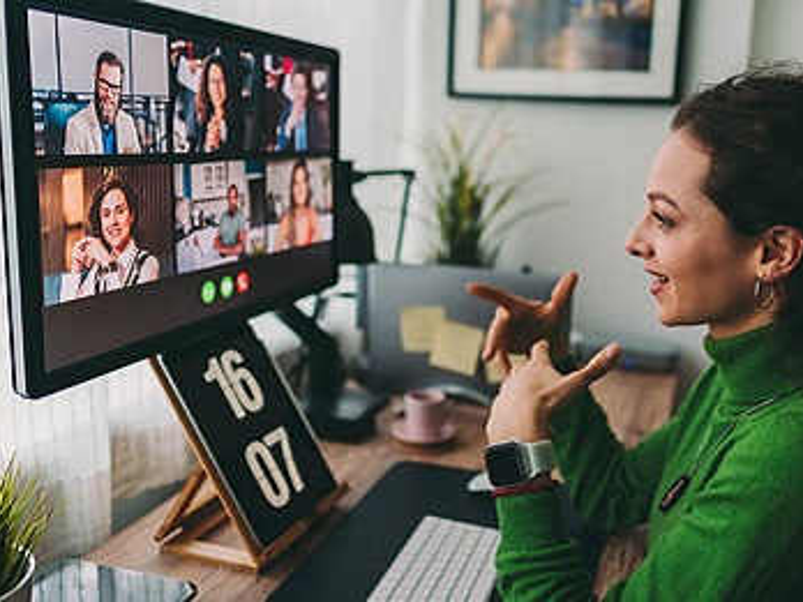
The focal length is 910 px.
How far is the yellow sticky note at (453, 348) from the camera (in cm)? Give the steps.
Endpoints: (431, 341), (480, 353)
Real size ~ 9.7 cm
Apparent size = sqrt((480 - 431)**2 + (353 - 341)**2) = 50 px
Distance from the camera = focal length * real size / apparent size = 910 * 9.7 / 50 = 176.5 cm
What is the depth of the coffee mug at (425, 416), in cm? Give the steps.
Endpoints: (425, 388), (425, 444)
Real size ~ 9.7 cm
Apparent size = 444 - 388 = 56 px
Distance from the camera = focal length * real size / apparent size = 910 * 9.7 / 56 = 157.6 cm
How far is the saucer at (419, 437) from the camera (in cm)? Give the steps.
Endpoints: (390, 431), (456, 436)
Real size ~ 11.6 cm
Apparent size = sqrt((456 - 390)**2 + (436 - 431)**2) = 66 px
Distance from the camera = focal length * real size / apparent size = 910 * 11.6 / 66 = 159.9 cm
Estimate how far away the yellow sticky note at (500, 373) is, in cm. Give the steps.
Endpoints: (484, 372), (527, 359)
Real size ~ 8.7 cm
Apparent size = sqrt((527 - 484)**2 + (372 - 359)**2) = 45 px
Distance from the camera = focal length * real size / apparent size = 910 * 8.7 / 45 = 175.9 cm
